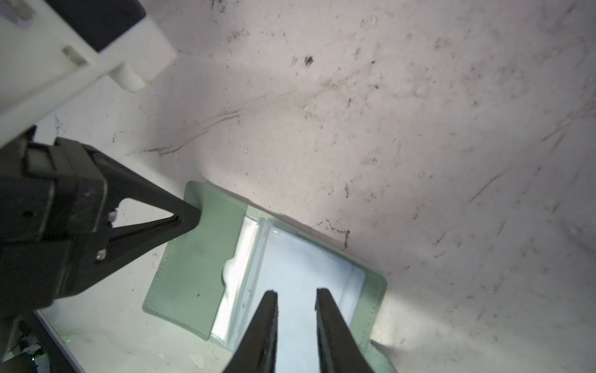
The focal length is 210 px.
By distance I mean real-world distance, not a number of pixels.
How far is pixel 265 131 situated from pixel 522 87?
0.135 meters

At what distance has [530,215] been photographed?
0.312ft

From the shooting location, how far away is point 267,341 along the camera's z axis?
2.75 inches

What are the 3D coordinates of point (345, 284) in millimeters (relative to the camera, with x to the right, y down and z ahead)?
(31, 57, 125)

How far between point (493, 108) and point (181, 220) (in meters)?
0.196

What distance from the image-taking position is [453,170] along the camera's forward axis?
10.6cm

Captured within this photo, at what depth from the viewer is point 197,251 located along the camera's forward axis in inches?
6.65

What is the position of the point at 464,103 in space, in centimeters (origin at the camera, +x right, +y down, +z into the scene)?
(8.5, -3.6, 10.4)

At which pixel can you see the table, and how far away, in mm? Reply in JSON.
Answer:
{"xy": [419, 129], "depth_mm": 111}

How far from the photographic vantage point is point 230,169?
15.9 centimetres

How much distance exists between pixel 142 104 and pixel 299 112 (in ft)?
0.534

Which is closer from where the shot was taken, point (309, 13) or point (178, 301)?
point (309, 13)

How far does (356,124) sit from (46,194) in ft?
0.483

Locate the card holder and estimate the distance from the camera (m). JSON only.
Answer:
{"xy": [199, 275], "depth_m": 0.169}

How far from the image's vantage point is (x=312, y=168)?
0.134 metres

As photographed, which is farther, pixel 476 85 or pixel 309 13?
pixel 309 13

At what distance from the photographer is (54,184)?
0.281ft

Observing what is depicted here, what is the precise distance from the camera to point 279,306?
14.3cm

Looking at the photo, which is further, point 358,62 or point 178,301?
point 178,301
